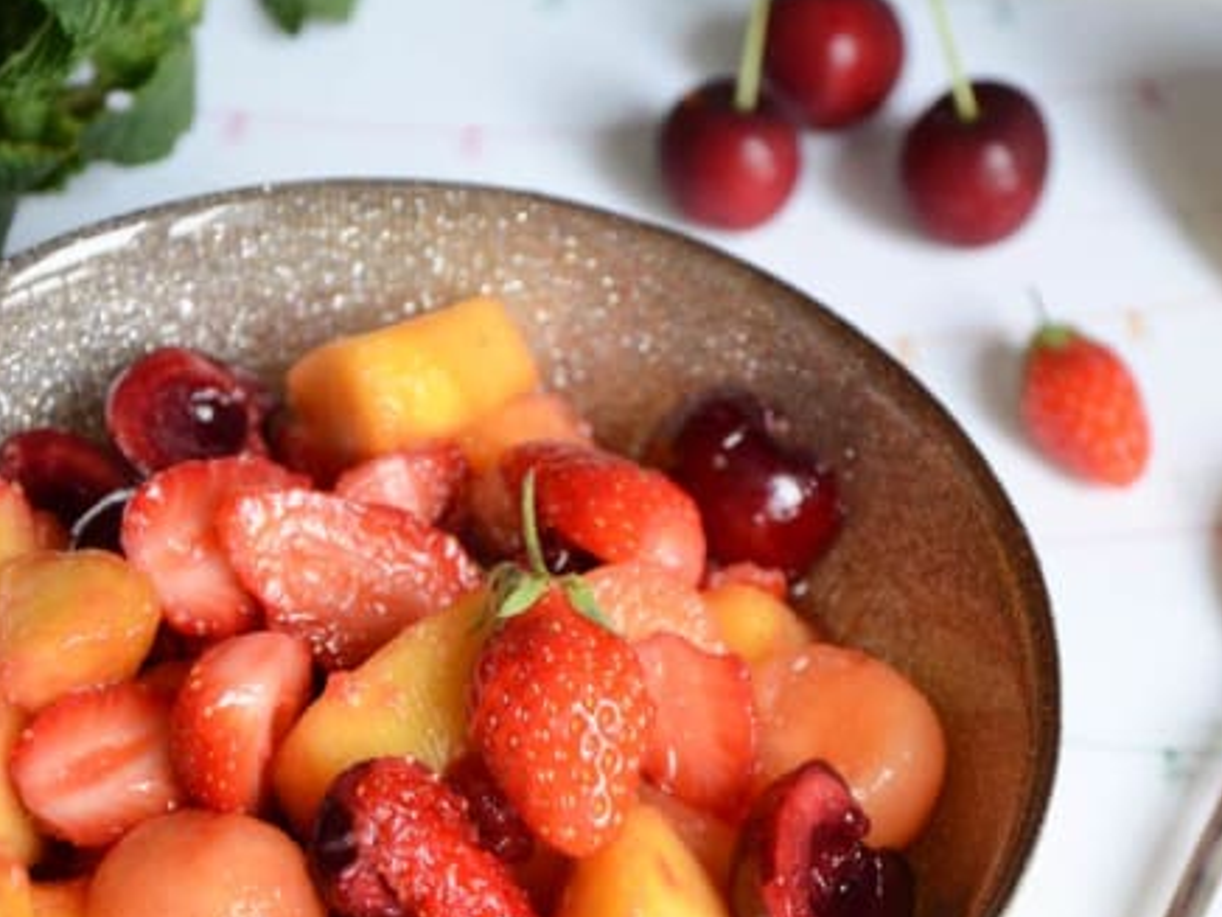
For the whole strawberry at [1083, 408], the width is 1.6 centimetres.
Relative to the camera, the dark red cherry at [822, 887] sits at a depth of 40.9 centimetres.
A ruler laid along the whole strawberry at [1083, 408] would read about 2.4 centimetres.
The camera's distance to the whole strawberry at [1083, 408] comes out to 49.8 centimetres.
